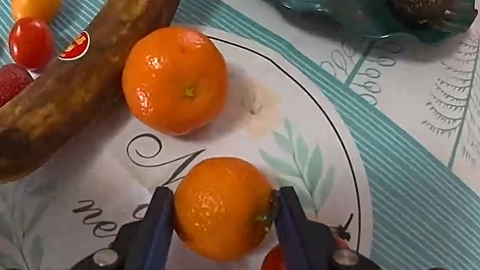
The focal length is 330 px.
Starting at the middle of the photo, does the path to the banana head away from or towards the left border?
towards

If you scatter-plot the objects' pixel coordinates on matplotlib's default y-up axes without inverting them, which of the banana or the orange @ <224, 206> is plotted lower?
the banana

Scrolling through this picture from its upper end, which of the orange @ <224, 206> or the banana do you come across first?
the banana

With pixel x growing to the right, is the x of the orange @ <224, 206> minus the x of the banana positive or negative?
positive

